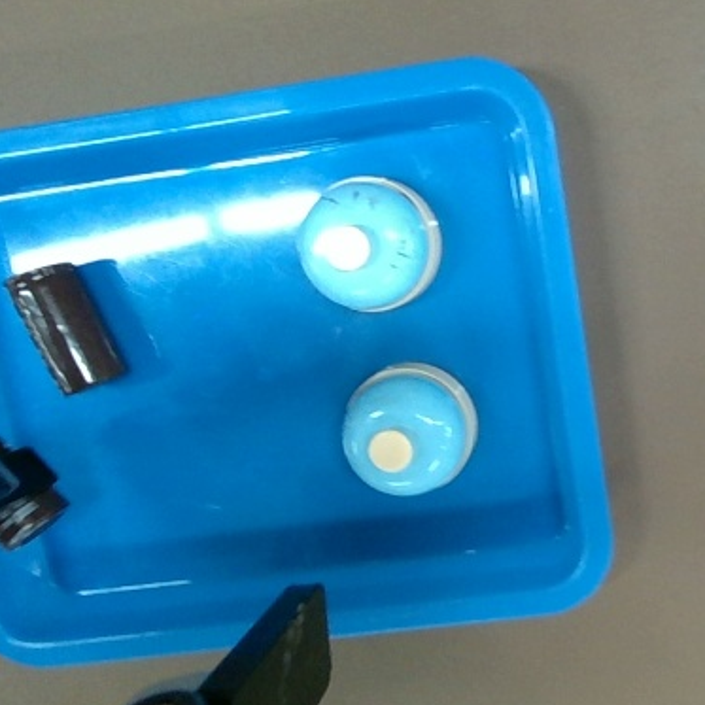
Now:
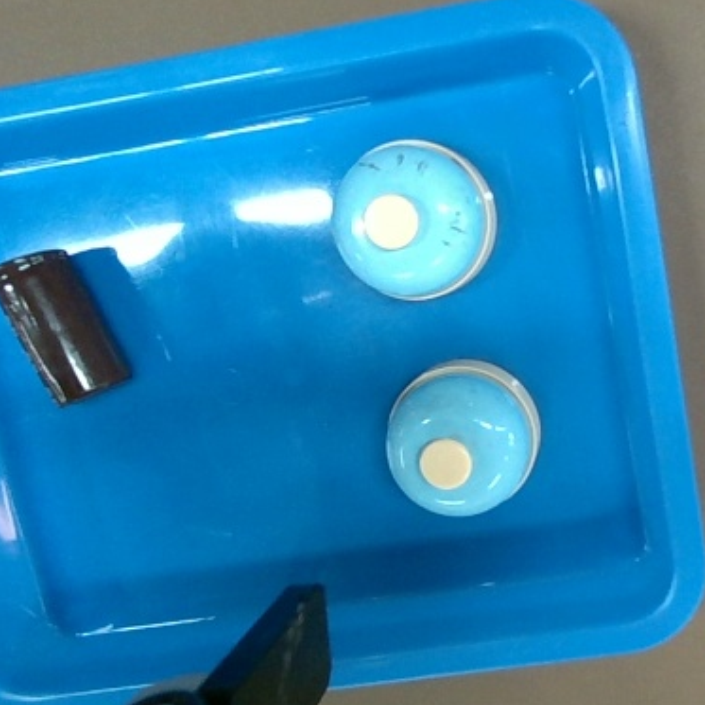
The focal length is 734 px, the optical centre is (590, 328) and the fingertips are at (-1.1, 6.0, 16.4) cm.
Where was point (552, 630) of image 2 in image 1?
[483, 592]
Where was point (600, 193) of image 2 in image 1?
[526, 224]
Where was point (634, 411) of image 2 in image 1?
[554, 407]
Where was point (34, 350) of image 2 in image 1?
[45, 348]
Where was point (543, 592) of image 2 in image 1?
[478, 561]
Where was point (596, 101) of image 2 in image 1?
[522, 149]
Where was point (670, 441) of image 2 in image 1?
[580, 433]
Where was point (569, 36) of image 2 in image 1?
[498, 96]
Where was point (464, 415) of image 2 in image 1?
[407, 410]
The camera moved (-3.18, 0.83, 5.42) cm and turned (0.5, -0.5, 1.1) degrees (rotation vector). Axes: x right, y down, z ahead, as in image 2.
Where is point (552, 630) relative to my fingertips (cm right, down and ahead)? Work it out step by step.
In image 1: (483, 592)
Lens distortion: small
Without the rotation = (483, 592) rotated by (-0.5, 0.5, -1.1) degrees = (494, 601)
Shift in x = 494 − 552 = -58 px
Pixels from centre = 494 − 590 = -96 px
Depth = (focal length × move right − pixels from centre × move ahead) ÷ shift = (734 × (-3.18) − (-96) × 5.42) ÷ (-58) = (-2334.12 − (-520.32)) ÷ (-58) = -1813.8 ÷ (-58) = 31.3 cm
Right of the camera = (x − centre x) × depth ÷ focal length = (552 − 590) × 31.3 ÷ 734 = -1.6 cm
Down from the camera = (y − centre y) × depth ÷ focal length = (630 − 328) × 31.3 ÷ 734 = 12.9 cm
Offset = (right, down, depth) − fingertips = (-1.6, 12.9, 31.3) − (-1.1, 6.0, 16.4) = (-0.5, 6.9, 14.9) cm
Is that point where the fingertips would close? no
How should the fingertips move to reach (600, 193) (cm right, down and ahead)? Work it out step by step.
In image 1: (526, 224)
Lens distortion: small
Without the rotation = (526, 224) rotated by (-0.5, 0.5, -1.1) degrees = (531, 232)
Shift in x = 531 − 600 = -69 px
Pixels from centre = 531 − 590 = -59 px
Depth = (focal length × move right − pixels from centre × move ahead) ÷ shift = (734 × (-3.18) − (-59) × 5.42) ÷ (-69) = (-2334.12 − (-319.78)) ÷ (-69) = -2014.34 ÷ (-69) = 29.2 cm
Right of the camera = (x − centre x) × depth ÷ focal length = (600 − 590) × 29.2 ÷ 734 = 0.4 cm
Down from the camera = (y − centre y) × depth ÷ focal length = (193 − 328) × 29.2 ÷ 734 = -5.4 cm
Offset = (right, down, depth) − fingertips = (0.4, -5.4, 29.2) − (-1.1, 6.0, 16.4) = (1.5, -11.4, 12.8) cm
Is that point where the fingertips would close? no
